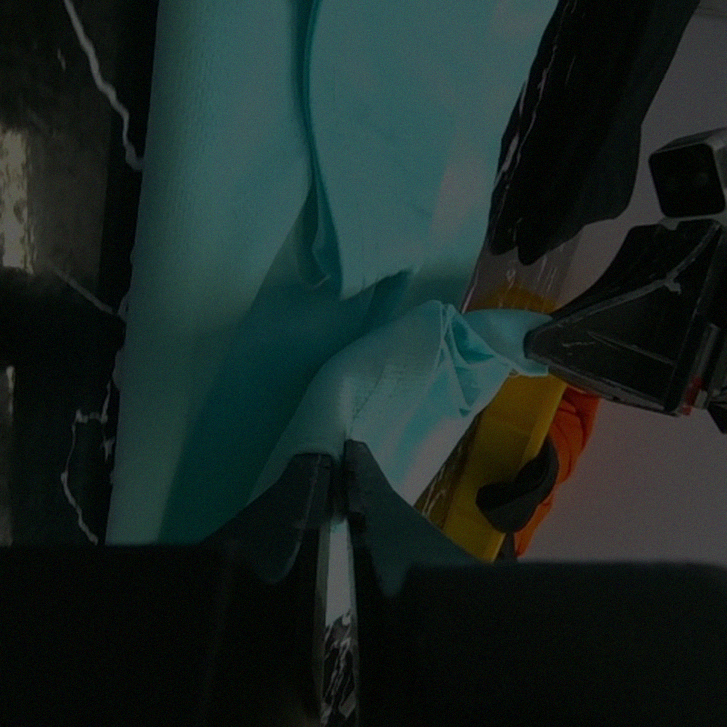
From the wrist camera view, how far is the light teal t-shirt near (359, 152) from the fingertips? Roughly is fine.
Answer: Around 3 inches
